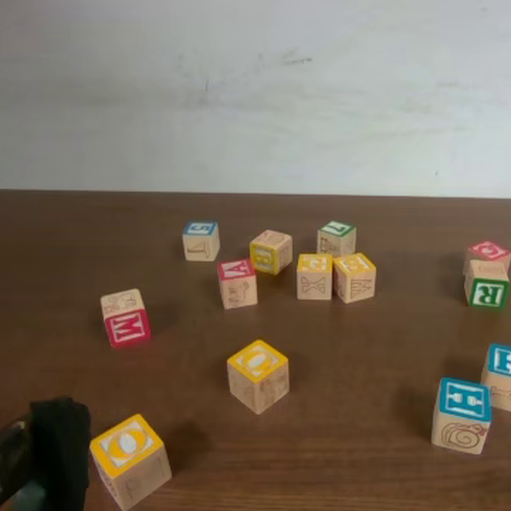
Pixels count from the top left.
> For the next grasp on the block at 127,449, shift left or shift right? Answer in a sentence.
To line up with the block at 127,449, the gripper must shift left.
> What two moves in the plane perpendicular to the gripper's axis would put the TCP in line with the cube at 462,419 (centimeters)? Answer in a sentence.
To center the cube at 462,419 on the tool axis, the gripper moves 9 cm to the right and 13 cm down.
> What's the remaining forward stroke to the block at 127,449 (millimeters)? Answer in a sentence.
Only counting the approach direction, the block at 127,449 is forward of the fingertip plane by 106 mm.
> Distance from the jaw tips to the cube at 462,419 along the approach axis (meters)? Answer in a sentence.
Only counting the approach direction, the cube at 462,419 is forward of the fingertip plane by 0.13 m.
